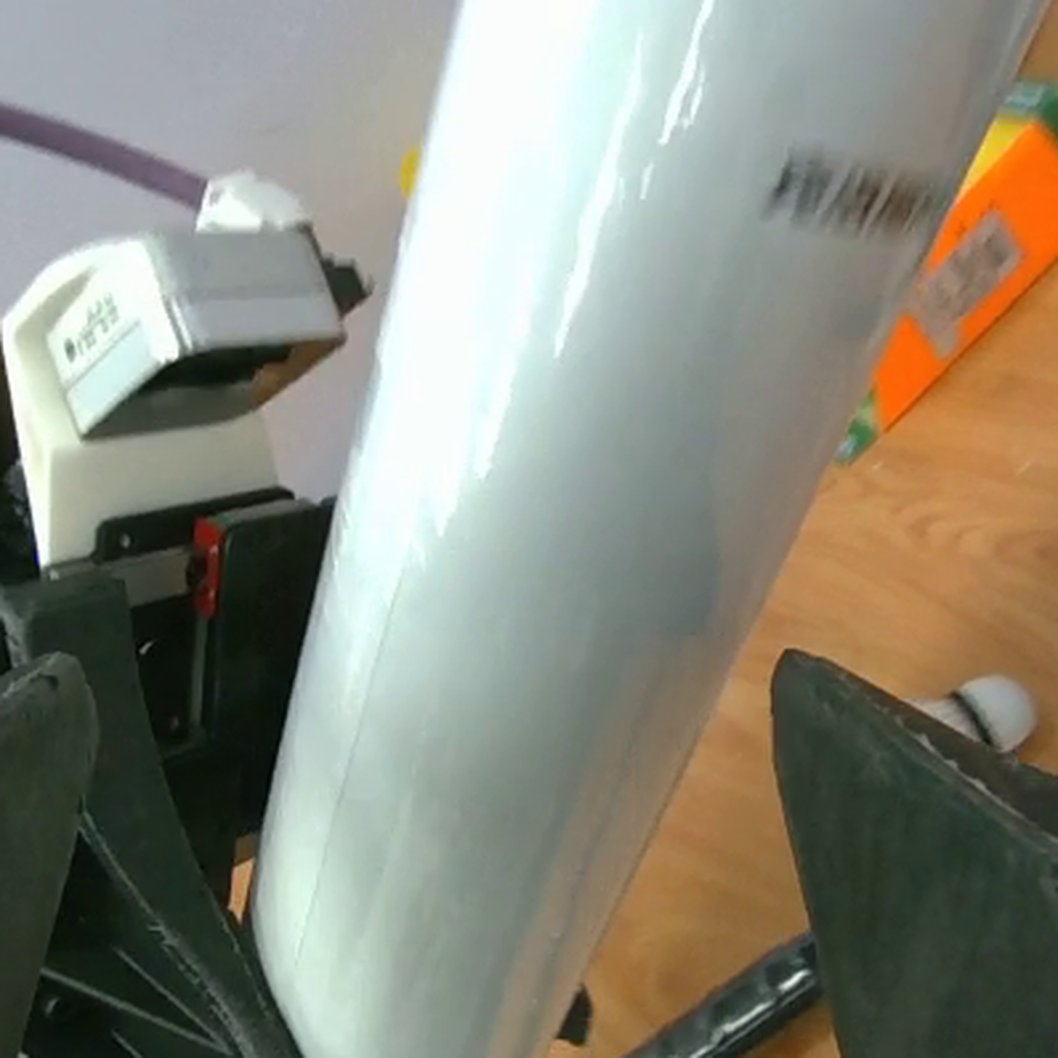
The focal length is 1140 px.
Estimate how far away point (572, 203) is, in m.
0.123
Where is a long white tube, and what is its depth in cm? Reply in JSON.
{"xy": [729, 73], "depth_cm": 11.3}
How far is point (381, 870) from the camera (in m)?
0.171
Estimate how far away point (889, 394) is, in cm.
49.7
